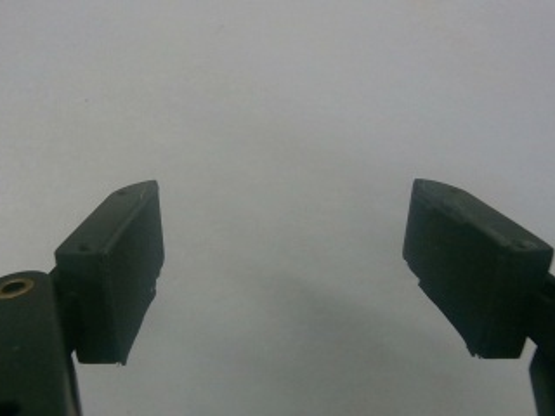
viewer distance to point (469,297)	7.9 cm.
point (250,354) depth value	12.5 cm.
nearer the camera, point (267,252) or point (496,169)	Point (267,252).
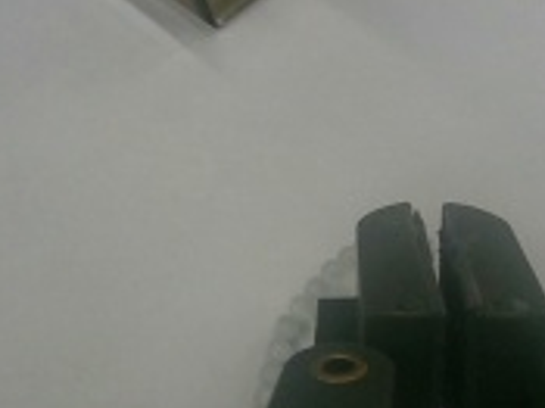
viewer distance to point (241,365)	15.9 cm.
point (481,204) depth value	17.1 cm.
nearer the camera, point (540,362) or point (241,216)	Point (540,362).
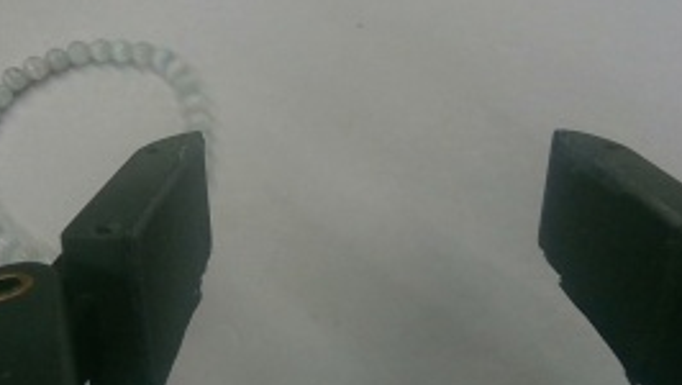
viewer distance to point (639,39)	16.0 cm.
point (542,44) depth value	15.7 cm.
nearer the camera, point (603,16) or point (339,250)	Point (339,250).
